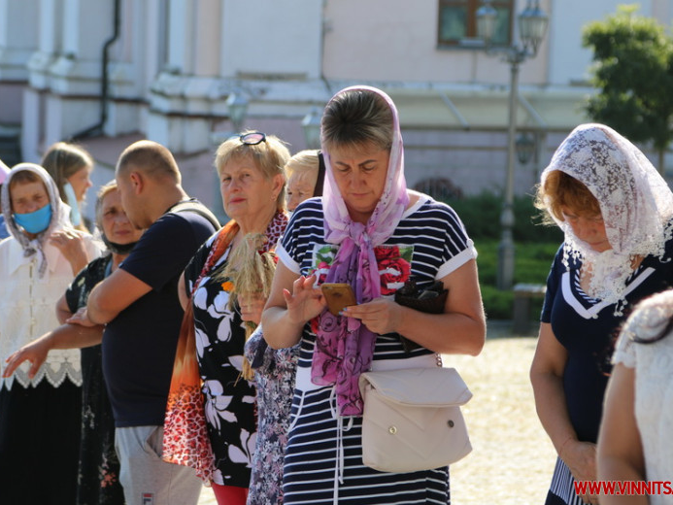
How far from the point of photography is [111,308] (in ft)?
29.2

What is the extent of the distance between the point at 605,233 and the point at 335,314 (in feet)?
2.69

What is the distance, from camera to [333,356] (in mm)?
6419

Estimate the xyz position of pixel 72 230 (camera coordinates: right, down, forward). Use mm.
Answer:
(-1308, -108, 10790)

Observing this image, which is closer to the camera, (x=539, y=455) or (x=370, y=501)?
(x=370, y=501)

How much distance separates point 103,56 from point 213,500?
3368cm

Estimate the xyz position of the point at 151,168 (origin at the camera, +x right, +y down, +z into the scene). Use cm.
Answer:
(-78, -35, 918)

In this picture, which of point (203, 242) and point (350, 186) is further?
point (203, 242)

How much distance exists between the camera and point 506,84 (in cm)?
4020

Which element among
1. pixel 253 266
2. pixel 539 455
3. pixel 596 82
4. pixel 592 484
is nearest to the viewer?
pixel 592 484

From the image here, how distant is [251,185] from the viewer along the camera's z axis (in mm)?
8227

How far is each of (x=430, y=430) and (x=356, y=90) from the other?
103 centimetres

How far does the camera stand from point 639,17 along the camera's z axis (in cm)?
3401

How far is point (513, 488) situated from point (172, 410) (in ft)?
19.4

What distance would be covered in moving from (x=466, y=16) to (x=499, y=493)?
27.4 m

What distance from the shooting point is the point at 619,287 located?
20.1 ft

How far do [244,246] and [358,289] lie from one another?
170 cm

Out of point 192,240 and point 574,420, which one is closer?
point 574,420

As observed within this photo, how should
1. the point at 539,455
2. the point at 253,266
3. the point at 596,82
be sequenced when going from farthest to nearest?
the point at 596,82
the point at 539,455
the point at 253,266

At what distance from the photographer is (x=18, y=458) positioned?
10335 mm

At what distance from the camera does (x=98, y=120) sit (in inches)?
1813

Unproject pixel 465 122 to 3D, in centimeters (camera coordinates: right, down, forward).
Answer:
(232, -233, 3922)

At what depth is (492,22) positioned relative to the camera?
3141cm
